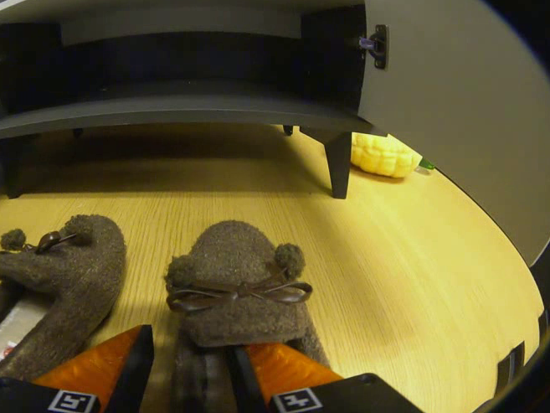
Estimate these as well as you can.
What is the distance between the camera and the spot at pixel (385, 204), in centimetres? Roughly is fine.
about 39 cm

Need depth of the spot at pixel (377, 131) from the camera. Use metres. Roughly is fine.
about 0.30 m

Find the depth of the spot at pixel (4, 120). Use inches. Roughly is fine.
about 7 in

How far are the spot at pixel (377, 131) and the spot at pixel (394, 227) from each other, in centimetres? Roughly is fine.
about 14 cm

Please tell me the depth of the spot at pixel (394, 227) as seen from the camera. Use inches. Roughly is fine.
about 14 in

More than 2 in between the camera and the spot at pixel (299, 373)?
yep

